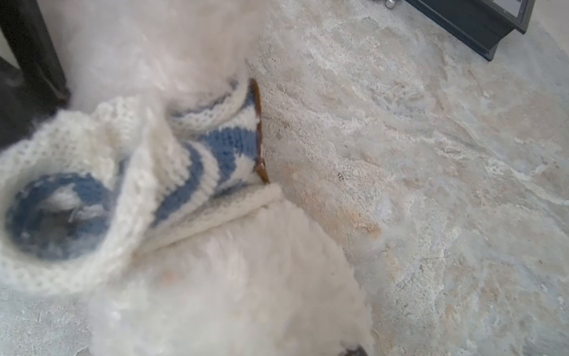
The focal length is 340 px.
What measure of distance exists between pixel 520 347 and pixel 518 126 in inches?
8.19

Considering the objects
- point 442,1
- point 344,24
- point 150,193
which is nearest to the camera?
point 150,193

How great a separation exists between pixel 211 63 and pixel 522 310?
32.4cm

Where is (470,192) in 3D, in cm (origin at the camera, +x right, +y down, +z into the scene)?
(16.0, 1.4, 33.6)

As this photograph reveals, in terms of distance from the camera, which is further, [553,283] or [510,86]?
[510,86]

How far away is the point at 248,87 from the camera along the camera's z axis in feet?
0.331

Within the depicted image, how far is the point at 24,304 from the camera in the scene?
0.168 meters

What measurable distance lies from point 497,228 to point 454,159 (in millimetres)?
65

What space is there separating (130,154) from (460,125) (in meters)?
0.354

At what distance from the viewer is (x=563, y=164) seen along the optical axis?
1.314 feet

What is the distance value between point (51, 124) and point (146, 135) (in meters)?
0.023

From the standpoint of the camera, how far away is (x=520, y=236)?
0.337m

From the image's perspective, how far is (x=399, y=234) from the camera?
0.944 ft

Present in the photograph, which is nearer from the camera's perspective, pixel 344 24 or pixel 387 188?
pixel 387 188

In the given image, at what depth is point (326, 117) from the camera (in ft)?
1.009

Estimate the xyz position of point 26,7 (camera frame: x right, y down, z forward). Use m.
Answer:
(-0.062, -0.039, 0.074)

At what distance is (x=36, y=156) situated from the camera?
68 mm

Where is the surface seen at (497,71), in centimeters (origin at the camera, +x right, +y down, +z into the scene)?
(22.4, -10.6, 42.4)

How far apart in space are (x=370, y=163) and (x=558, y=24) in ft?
1.247

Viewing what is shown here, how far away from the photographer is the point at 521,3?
0.416m

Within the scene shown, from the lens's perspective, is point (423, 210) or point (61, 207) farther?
point (423, 210)

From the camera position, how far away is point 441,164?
0.336 metres

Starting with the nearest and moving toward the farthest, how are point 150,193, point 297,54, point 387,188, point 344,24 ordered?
point 150,193
point 387,188
point 297,54
point 344,24
